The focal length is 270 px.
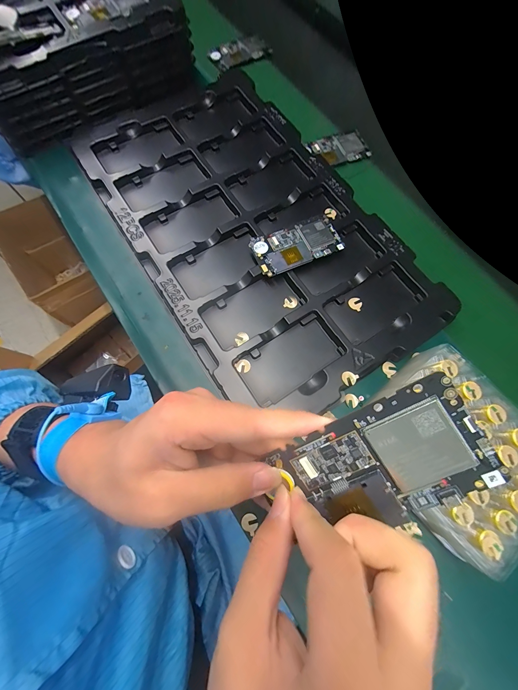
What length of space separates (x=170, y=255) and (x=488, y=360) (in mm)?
558

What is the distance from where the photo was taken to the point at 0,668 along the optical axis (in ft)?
0.46

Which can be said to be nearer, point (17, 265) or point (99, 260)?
point (99, 260)

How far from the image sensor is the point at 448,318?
367mm

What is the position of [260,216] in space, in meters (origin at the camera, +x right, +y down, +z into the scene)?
(0.002, -0.193, 0.408)

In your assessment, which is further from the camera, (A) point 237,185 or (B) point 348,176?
(B) point 348,176

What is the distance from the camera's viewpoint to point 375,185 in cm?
49.2

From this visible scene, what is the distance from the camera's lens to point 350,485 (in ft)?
0.52

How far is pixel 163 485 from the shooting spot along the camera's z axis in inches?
6.04

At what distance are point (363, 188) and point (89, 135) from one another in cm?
46.7

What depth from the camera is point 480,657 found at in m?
0.27

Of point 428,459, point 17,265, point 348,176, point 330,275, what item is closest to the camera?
point 428,459

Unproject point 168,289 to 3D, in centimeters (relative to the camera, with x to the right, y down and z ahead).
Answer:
(-12.0, -7.3, 35.7)

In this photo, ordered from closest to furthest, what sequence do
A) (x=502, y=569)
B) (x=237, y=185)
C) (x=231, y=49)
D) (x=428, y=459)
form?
(x=428, y=459) → (x=502, y=569) → (x=237, y=185) → (x=231, y=49)

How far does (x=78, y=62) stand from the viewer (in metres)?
0.40

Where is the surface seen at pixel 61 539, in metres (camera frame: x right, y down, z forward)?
(-0.140, 0.138, 0.193)

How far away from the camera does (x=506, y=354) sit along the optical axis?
1.528 ft

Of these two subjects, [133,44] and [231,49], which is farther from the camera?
[231,49]

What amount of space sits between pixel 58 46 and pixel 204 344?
49.0cm

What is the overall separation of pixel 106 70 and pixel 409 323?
1.958ft

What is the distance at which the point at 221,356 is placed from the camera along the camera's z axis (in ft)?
1.09

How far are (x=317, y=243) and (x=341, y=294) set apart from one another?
0.263ft
